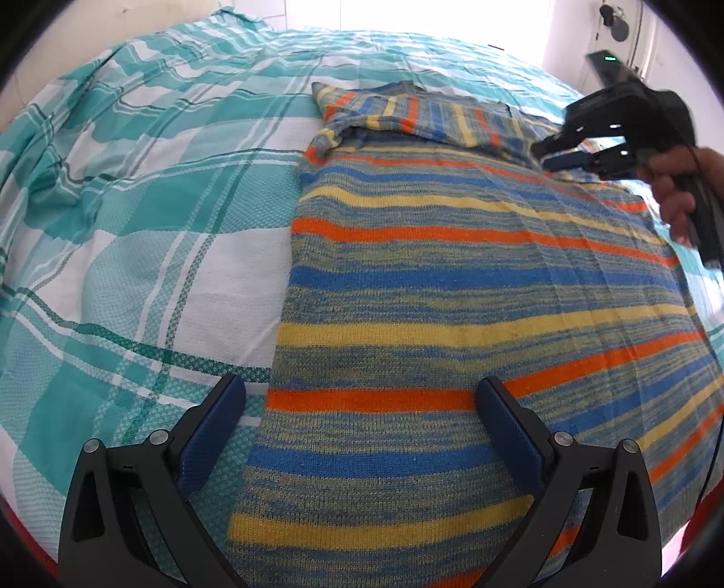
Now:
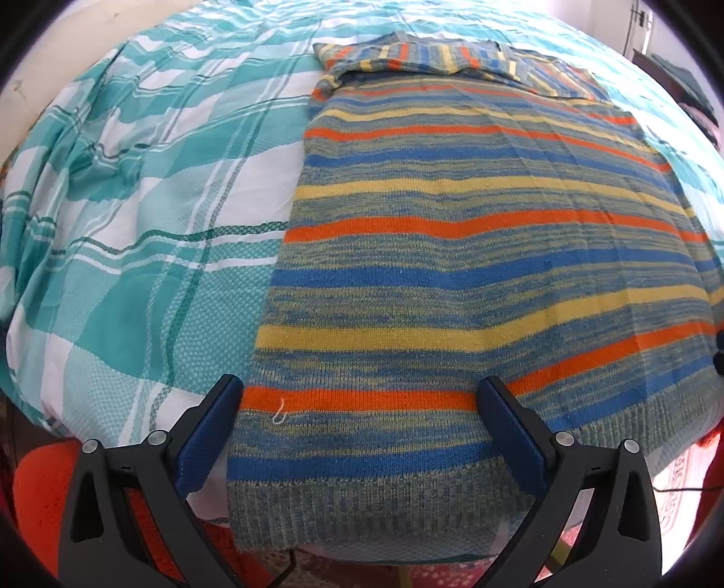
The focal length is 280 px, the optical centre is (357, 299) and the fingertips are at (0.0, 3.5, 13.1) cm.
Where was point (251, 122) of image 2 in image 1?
[226, 179]
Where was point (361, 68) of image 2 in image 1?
[366, 125]
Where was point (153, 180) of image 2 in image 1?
[106, 236]
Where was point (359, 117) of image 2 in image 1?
[363, 201]
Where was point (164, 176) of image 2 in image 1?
[120, 232]
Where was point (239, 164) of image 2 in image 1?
[204, 243]
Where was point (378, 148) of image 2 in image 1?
[388, 260]
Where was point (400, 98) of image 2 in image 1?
[413, 175]
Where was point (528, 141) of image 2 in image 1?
[559, 254]
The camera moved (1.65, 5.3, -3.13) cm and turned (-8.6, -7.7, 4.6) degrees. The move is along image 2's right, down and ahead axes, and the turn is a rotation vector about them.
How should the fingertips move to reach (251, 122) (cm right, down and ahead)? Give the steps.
Same point in image 1: (226, 179)
Lens distortion: too large to triangulate
Depth by eye ≈ 19.8 cm
Right of the camera ≈ -9.3 cm
Down from the camera ≈ -15.6 cm
Offset = (right, down, depth) - fingertips = (-9.3, -15.6, 19.8) - (0.0, 3.5, 13.1) = (-9.3, -19.1, 6.7) cm
Is that point where the fingertips would close? no
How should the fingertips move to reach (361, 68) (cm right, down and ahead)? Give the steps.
Same point in image 1: (366, 125)
Lens distortion: significant, but it mostly cancels in the depth
Without the rotation = (366, 125) rotated by (8.6, 7.7, -4.6) degrees = (390, 56)
Disparity in x = 390 - 361 = 29 px
Pixels from centre = 390 - 357 = 33 px
Depth = (focal length · move right - pixels from centre · move ahead) / disparity = (280 · 1.65 - 33 · (-3.13)) / 29 = (462 - (-103.29)) / 29 = 565.29 / 29 = 19.5 cm
Right of the camera ≈ 0.4 cm
Down from the camera ≈ -21.6 cm
Offset = (right, down, depth) - fingertips = (0.4, -21.6, 19.5) - (0.0, 3.5, 13.1) = (0.4, -25.1, 6.4) cm
Is that point where the fingertips would close? no
